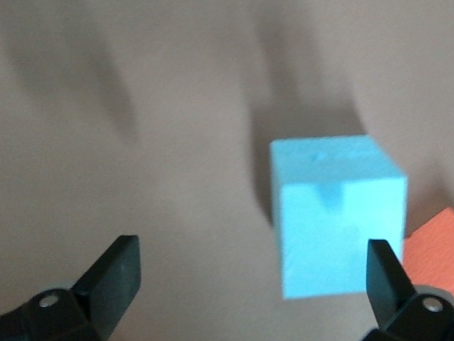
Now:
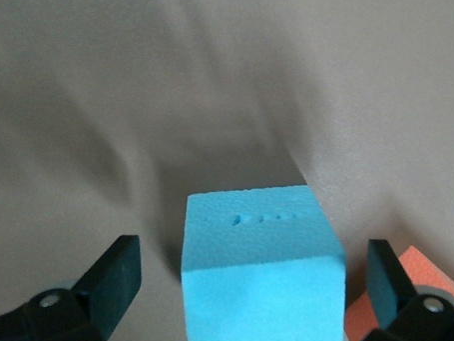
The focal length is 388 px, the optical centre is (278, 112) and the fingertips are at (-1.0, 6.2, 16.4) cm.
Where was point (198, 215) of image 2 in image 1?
[281, 154]
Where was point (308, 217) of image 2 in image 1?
[371, 156]
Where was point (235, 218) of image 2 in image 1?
[313, 156]
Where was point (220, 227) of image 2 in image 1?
[301, 161]
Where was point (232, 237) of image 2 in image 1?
[312, 167]
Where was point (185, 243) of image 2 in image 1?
[273, 173]
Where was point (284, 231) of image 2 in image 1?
[353, 164]
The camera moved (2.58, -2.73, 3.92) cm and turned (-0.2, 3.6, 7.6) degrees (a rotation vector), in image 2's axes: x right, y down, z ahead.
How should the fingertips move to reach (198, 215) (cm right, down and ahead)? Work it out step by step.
Same point in image 1: (281, 154)
Lens distortion: small
With the camera's turn undone = (281, 154) rotated by (0.2, -3.6, -7.6) degrees = (262, 154)
Shift in x = 262 - 198 = 64 px
Pixels from centre = 262 - 278 = -16 px
Depth = (focal length * move right - pixels from centre * move ahead) / shift = (388 * 2.58 - (-16) * 3.92) / 64 = (1001.04 - (-62.72)) / 64 = 1063.76 / 64 = 16.6 cm
Right of the camera = (x - centre x) * depth / focal length = (198 - 278) * 16.6 / 388 = -3.4 cm
Down from the camera = (y - centre y) * depth / focal length = (215 - 112) * 16.6 / 388 = 4.4 cm
From the fingertips = (right, down, depth) - fingertips = (-3.4, 4.4, 16.6) - (-1.0, 6.2, 16.4) = (-2.4, -1.8, 0.2) cm
Is that point where the fingertips would close? no
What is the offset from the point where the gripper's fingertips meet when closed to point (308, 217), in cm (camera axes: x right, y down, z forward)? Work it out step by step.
Same point in image 1: (371, 156)
Lens distortion: small
With the camera's turn undone = (371, 156) rotated by (0.2, -3.6, -7.6) degrees = (350, 143)
Shift in y = 143 - 217 = -74 px
Pixels from centre = 143 - 112 = 31 px
Depth = (focal length * move down - pixels from centre * move ahead) / shift = (388 * (-2.73) - 31 * 3.92) / (-74) = (-1059.24 - 121.52) / (-74) = -1180.76 / (-74) = 16.0 cm
Right of the camera = (x - centre x) * depth / focal length = (308 - 278) * 16.0 / 388 = 1.2 cm
Down from the camera = (y - centre y) * depth / focal length = (217 - 112) * 16.0 / 388 = 4.3 cm
From the fingertips = (right, down, depth) - fingertips = (1.2, 4.3, 16.0) - (-1.0, 6.2, 16.4) = (2.2, -1.9, -0.4) cm
Is that point where the fingertips would close? no
